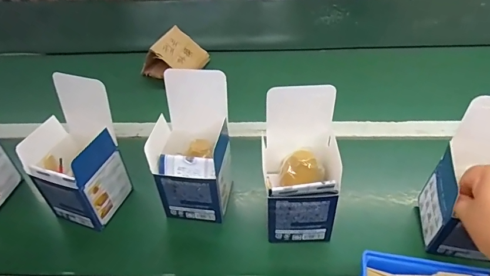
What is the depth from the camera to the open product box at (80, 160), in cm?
47.9
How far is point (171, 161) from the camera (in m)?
0.427
